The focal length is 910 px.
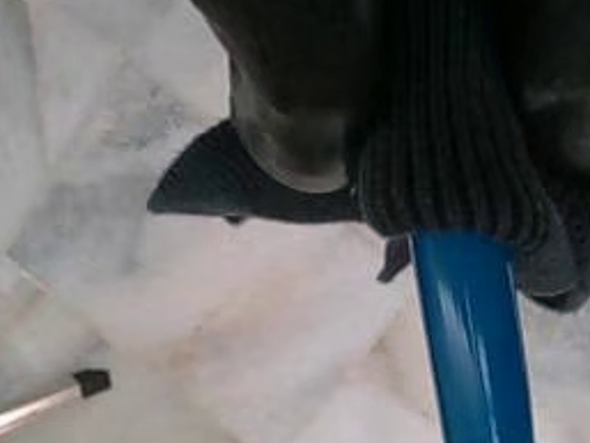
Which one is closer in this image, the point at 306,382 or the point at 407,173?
the point at 407,173

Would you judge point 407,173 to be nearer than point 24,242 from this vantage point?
Yes

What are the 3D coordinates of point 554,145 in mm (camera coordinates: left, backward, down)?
(-23, -80, -7)

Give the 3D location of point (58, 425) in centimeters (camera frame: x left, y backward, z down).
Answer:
(24.7, -98.1, 21.6)

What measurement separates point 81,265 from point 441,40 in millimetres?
873

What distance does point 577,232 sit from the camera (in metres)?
0.092

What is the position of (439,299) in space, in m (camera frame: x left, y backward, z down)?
(-0.014, -0.086, 0.007)

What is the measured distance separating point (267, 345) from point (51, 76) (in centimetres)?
32.2

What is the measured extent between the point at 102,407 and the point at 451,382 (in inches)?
35.87

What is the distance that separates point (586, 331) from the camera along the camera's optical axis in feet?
2.581

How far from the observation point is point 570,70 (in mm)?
71

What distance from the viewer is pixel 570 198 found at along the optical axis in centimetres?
8.8

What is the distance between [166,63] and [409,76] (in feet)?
2.561

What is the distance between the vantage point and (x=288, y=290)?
2.829 ft

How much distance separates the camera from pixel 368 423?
2.882 ft

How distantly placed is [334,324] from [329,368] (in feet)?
0.151

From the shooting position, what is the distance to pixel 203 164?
0.115 metres

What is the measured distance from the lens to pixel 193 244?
2.875 ft

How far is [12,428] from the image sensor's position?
900 mm
